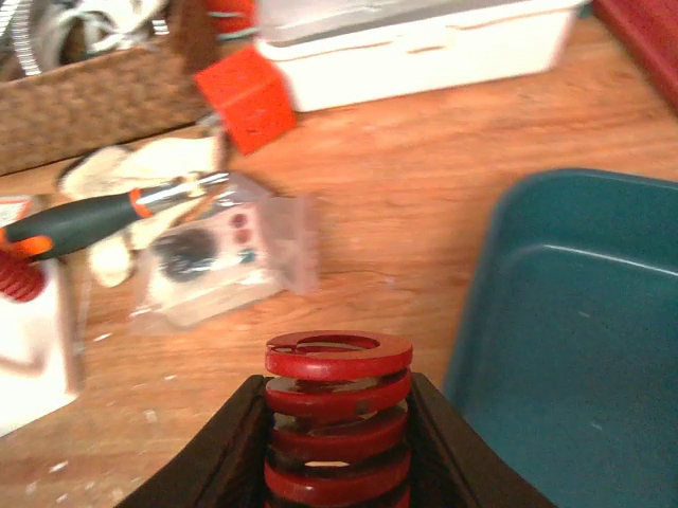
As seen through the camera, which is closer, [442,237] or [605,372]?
[605,372]

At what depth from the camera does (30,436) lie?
10.60 inches

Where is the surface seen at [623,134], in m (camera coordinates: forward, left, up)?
(0.324, -0.229, 0.093)

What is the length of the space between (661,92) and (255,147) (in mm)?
345

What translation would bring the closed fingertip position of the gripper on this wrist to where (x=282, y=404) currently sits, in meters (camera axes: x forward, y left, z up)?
(-0.020, 0.011, 0.005)

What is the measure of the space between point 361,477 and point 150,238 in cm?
30.6

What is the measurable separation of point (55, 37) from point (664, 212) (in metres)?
0.498

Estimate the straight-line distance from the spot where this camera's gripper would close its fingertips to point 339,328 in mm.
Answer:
183

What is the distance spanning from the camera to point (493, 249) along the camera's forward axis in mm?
221

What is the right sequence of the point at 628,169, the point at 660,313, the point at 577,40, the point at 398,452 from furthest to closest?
the point at 577,40
the point at 628,169
the point at 660,313
the point at 398,452

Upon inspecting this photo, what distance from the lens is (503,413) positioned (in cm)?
23.2

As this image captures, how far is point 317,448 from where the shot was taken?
7.1 centimetres

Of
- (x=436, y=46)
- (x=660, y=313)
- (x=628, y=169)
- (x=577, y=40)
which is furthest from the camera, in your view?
(x=577, y=40)

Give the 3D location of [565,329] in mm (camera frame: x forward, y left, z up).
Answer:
(250, -141, -48)

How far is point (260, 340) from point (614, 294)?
0.231 m

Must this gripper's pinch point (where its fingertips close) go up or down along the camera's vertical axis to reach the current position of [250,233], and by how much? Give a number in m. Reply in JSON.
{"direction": "up", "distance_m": 0.045}

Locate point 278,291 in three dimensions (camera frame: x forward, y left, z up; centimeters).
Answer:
(28.5, 4.0, -2.7)

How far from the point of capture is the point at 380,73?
0.356 metres

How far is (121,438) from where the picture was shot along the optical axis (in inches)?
10.24

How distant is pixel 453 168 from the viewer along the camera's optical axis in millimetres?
332

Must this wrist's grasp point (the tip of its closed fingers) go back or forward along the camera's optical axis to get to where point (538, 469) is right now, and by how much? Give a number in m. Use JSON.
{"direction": "forward", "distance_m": 0.120}

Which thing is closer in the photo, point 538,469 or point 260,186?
point 538,469

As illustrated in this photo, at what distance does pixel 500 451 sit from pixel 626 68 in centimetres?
34.9

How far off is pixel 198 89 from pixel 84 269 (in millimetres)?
184

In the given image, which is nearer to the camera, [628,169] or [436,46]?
[628,169]

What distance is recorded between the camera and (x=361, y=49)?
0.333 meters

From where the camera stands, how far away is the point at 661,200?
226mm
